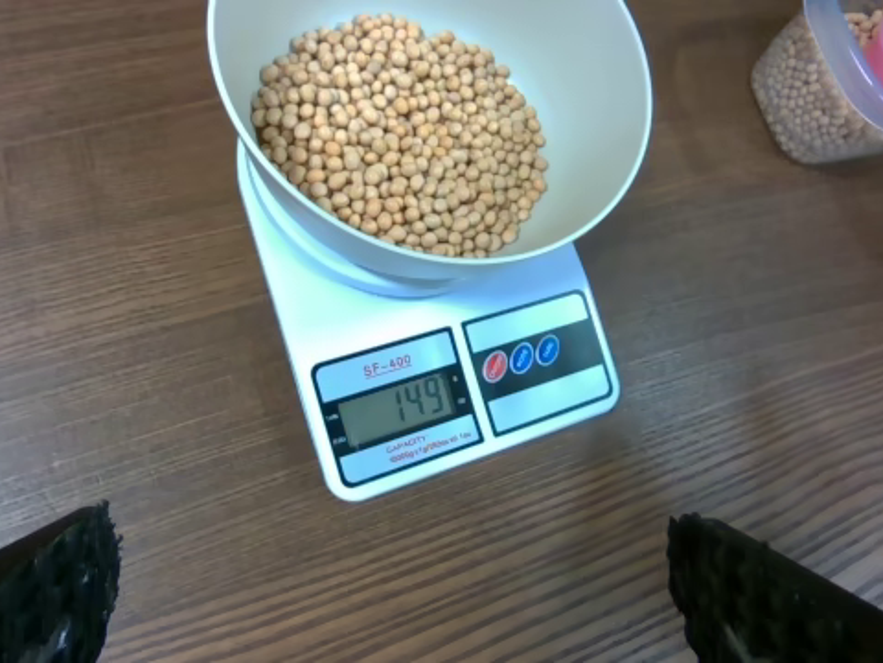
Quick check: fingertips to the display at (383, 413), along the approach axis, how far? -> I'd say 15.2 centimetres.
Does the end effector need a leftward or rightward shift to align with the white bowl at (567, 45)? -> My answer: right.
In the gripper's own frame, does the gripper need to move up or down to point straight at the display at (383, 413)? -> Move down.
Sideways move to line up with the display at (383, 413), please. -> Around 1.0 centimetres left.
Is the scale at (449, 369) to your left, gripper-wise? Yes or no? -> No
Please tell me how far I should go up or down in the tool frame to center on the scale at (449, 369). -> Move the gripper 6.4 centimetres down.
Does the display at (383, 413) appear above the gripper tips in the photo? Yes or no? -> Yes.
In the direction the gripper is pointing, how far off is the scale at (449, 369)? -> Roughly 16.9 centimetres.
